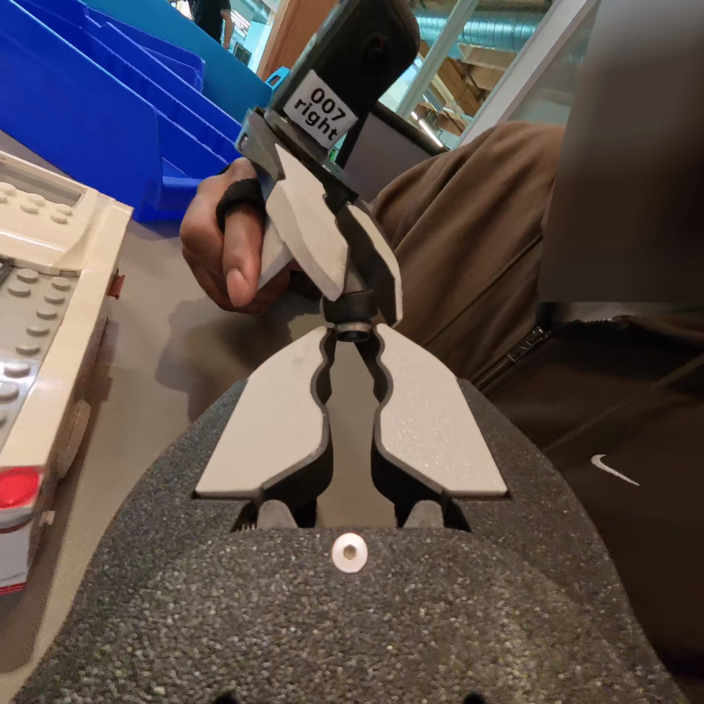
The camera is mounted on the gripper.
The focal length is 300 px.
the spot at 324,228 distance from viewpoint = 12.1 centimeters
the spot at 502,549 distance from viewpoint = 5.0 centimeters
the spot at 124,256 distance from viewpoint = 24.4 centimeters
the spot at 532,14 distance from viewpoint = 244.4 centimeters
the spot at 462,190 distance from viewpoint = 30.3 centimeters
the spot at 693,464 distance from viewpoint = 18.0 centimeters
